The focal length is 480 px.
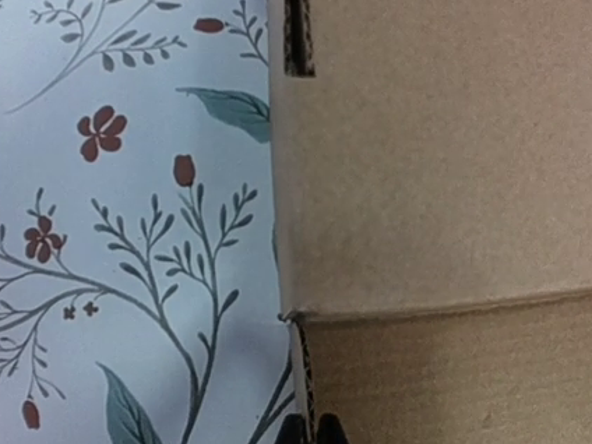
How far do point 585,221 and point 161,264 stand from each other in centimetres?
10.1

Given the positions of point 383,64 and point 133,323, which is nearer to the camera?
point 383,64

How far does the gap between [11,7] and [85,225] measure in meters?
0.092

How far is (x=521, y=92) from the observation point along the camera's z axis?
0.073 metres

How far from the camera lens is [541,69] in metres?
0.074

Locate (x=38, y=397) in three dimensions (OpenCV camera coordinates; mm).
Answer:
(-72, 50, 114)

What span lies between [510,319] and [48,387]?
129mm

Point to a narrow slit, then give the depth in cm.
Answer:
(298, 10), 7.4 cm

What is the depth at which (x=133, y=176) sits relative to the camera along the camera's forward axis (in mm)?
129

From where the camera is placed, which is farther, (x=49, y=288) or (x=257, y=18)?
(x=257, y=18)

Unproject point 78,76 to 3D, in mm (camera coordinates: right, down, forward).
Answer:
(-69, -45, 135)

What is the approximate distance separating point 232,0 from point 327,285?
0.117 meters

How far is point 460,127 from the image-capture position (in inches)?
2.77

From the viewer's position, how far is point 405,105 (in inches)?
2.78

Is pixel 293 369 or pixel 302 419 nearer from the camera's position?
pixel 302 419

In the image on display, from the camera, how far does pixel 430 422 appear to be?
11.4 centimetres

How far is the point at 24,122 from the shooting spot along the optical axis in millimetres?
131

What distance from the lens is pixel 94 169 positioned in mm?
129
